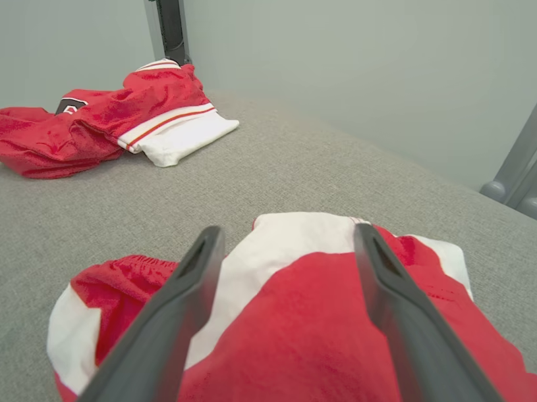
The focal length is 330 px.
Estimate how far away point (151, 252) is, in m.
0.25
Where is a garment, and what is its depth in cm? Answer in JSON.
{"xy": [156, 118], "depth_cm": 37.0}
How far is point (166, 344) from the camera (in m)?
0.07
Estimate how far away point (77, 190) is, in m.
0.31
